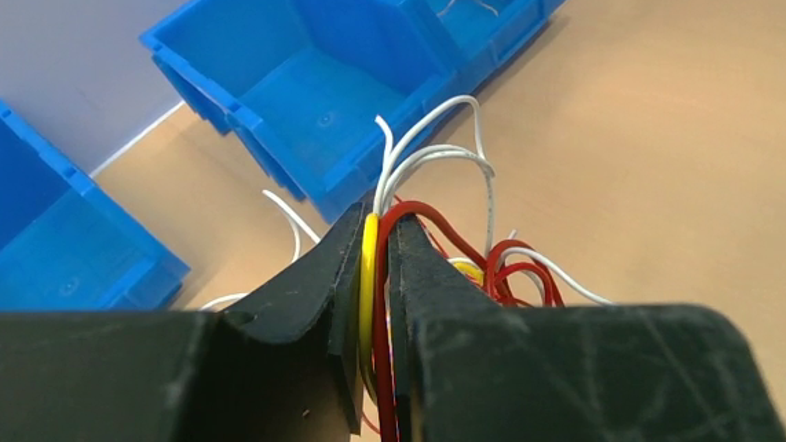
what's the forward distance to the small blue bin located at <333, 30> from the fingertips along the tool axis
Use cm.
34.1
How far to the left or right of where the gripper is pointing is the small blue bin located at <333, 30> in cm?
left 6.0
